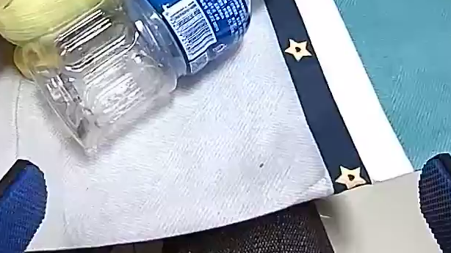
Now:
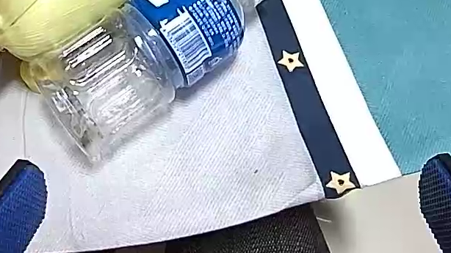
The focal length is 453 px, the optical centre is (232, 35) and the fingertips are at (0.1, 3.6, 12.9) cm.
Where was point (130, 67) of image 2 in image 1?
[129, 53]
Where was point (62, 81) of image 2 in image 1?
[58, 67]
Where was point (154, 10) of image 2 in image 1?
out of view
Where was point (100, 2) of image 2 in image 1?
out of view
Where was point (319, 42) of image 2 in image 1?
[328, 30]
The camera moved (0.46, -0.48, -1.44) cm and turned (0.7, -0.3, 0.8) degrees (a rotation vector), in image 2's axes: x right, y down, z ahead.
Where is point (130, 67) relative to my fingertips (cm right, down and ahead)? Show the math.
Match in image 1: (129, 53)
Lens distortion: small
Without the rotation = (129, 53) rotated by (-0.7, 0.3, -0.8) degrees = (132, 60)
Parallax in y = 60 - 67 = -7 px, too small to triangulate
Depth by eye: about 23.0 cm
Right of the camera = (x - centre x) * depth / focal length = (130 - 232) * 23.0 / 453 = -5.2 cm
Down from the camera = (y - centre y) * depth / focal length = (67 - 35) * 23.0 / 453 = 1.6 cm
From the fingertips = (right, down, depth) - fingertips = (-5.2, 1.6, 23.0) - (0.1, 3.6, 12.9) = (-5.3, -2.0, 10.1) cm
Would the fingertips close on that exact spot? no
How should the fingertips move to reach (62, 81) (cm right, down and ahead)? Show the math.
Match in image 1: (58, 67)
Lens distortion: too large to triangulate
Depth by eye: about 22.7 cm
Right of the camera: about -9.0 cm
Down from the camera: about 2.4 cm
From the fingertips = (right, down, depth) - fingertips = (-9.0, 2.4, 22.7) - (0.1, 3.6, 12.9) = (-9.1, -1.2, 9.8) cm
Would the fingertips close on that exact spot? no
